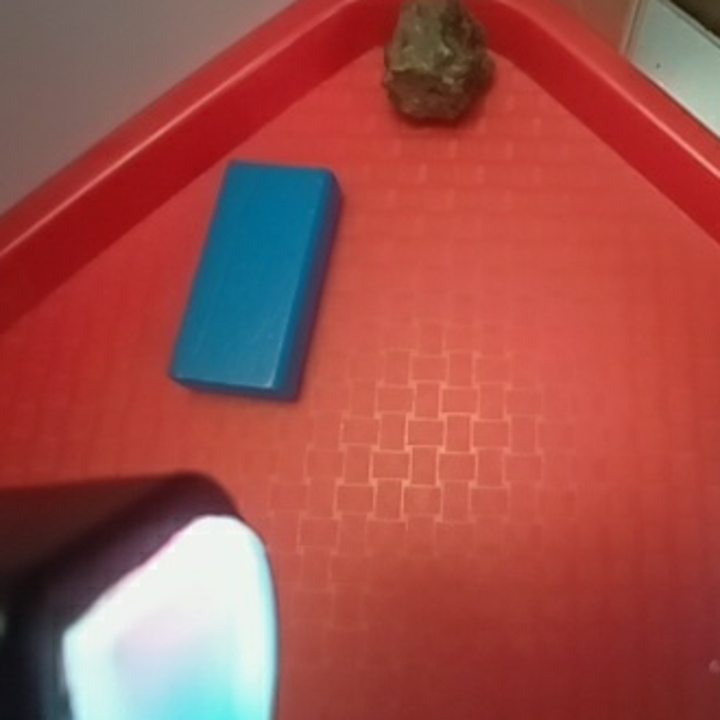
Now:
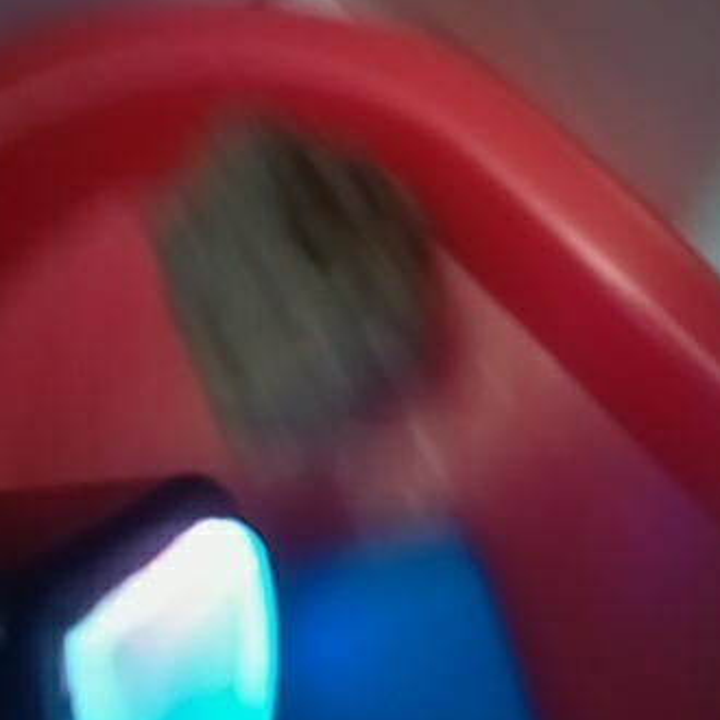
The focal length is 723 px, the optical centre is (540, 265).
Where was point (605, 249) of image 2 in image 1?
[587, 52]
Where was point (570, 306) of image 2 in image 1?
[574, 80]
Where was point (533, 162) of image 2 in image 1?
[559, 22]
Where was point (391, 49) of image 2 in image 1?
out of view
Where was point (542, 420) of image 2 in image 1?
[562, 133]
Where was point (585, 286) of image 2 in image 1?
[580, 68]
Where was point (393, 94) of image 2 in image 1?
out of view
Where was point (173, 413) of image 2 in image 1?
[407, 128]
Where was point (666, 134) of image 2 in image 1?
out of view
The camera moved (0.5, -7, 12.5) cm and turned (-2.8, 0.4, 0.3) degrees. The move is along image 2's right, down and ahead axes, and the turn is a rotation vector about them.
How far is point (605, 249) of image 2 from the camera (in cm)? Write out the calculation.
In image 1: (587, 52)
Lens distortion: small
Without the rotation = (587, 52) rotated by (2.8, -0.4, -0.3) degrees = (581, 13)
Shift in y = 13 − 249 = -236 px
Pixels from centre = 13 − 265 = -252 px
Depth = (focal length × move down − pixels from centre × move ahead) / shift = (723 × (-7) − (-252) × 12.5) / (-236) = (-5061 − (-3150)) / (-236) = -1911 / (-236) = 8.1 cm
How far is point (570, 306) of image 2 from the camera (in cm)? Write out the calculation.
In image 1: (574, 80)
Lens distortion: small
Without the rotation = (574, 80) rotated by (2.8, -0.4, -0.3) degrees = (568, 42)
Shift in y = 42 − 306 = -264 px
Pixels from centre = 42 − 265 = -223 px
Depth = (focal length × move down − pixels from centre × move ahead) / shift = (723 × (-7) − (-223) × 12.5) / (-264) = (-5061 − (-2787.5)) / (-264) = -2273.5 / (-264) = 8.6 cm
